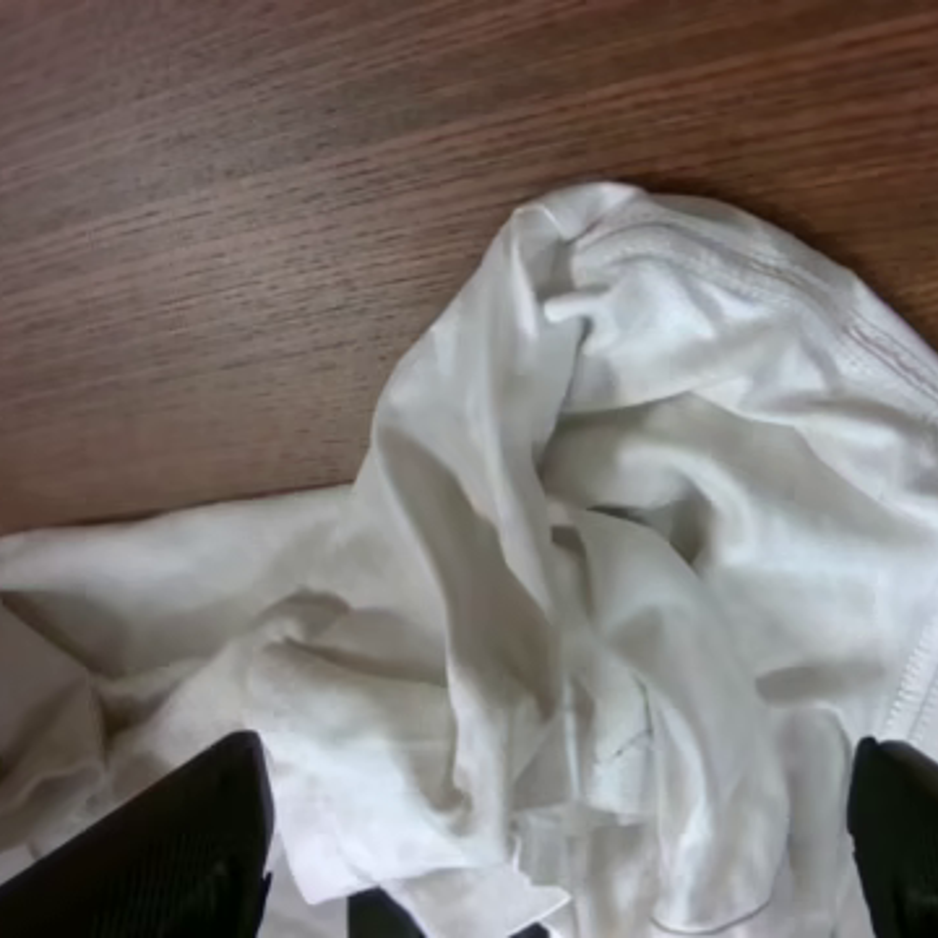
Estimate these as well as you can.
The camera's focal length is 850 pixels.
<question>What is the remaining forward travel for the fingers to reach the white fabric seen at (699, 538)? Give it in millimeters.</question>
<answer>~97 millimeters</answer>
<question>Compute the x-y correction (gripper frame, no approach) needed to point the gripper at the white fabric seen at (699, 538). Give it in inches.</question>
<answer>right 1.1 inches, then down 0.9 inches</answer>
